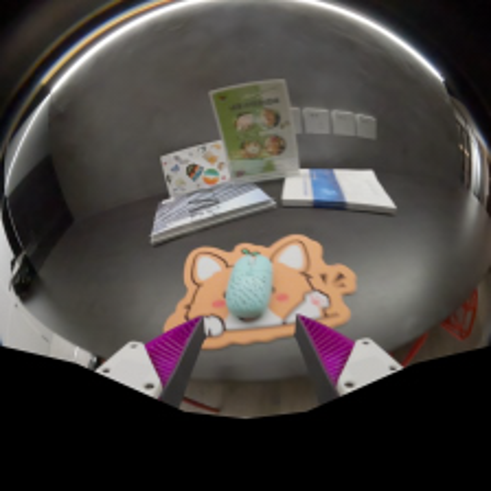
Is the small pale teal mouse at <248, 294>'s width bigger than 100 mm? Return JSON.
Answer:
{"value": false}
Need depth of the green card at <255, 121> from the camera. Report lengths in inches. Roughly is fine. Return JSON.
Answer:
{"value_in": 18}
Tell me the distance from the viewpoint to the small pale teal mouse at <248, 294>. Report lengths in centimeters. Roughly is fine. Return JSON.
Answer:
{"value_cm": 23}
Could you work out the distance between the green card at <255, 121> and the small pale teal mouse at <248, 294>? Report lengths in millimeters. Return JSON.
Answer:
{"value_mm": 467}
